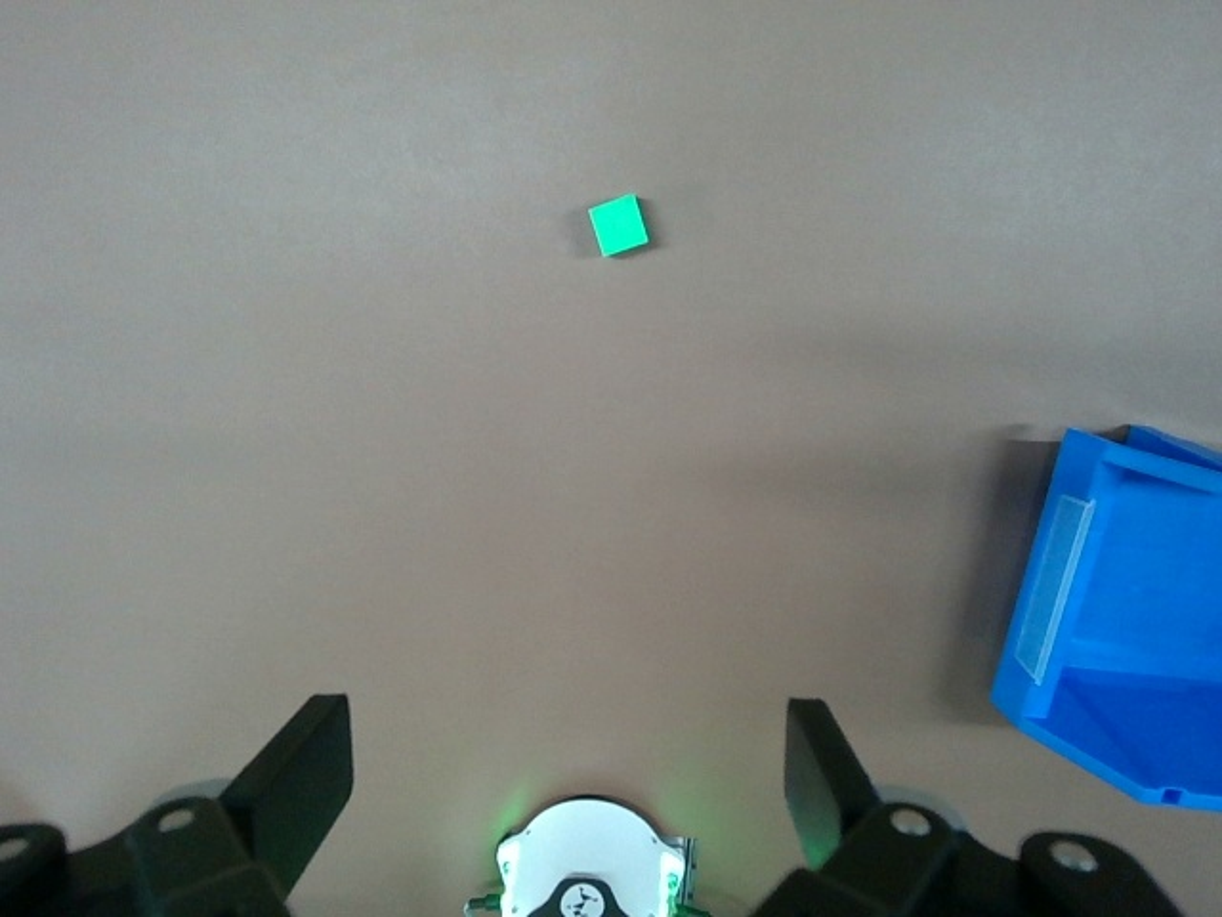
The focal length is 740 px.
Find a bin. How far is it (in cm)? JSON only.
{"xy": [1127, 612], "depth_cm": 62.0}
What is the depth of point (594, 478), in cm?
62.4
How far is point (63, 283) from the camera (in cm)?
60.8
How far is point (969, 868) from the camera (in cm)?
10.1
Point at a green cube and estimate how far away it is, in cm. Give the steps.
Position in the image: (619, 228)
Edges: (611, 199), (629, 253)
Span in pixels = sqrt((629 - 611)**2 + (253 - 199)**2) = 57 px
Actual span ~ 4.0 cm
Depth = focal length * actual span / span in pixels = 740 * 4.0 / 57 = 51.9 cm
